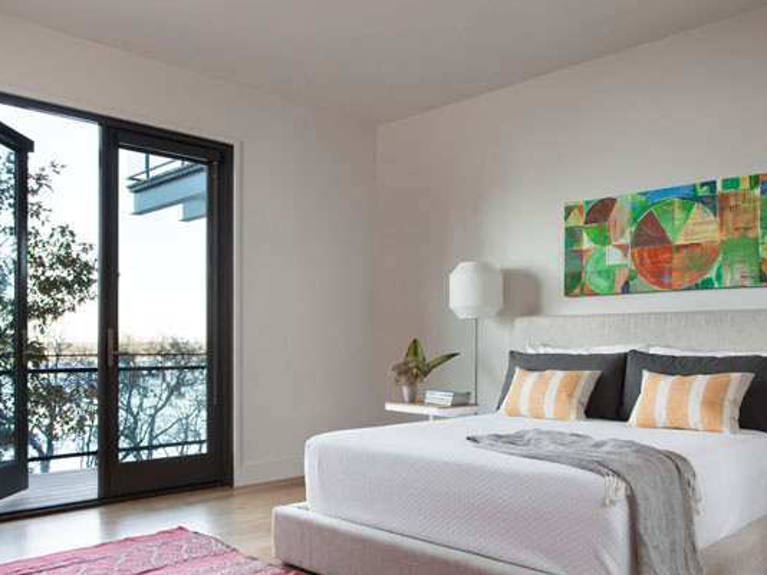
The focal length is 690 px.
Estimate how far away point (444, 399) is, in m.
4.70
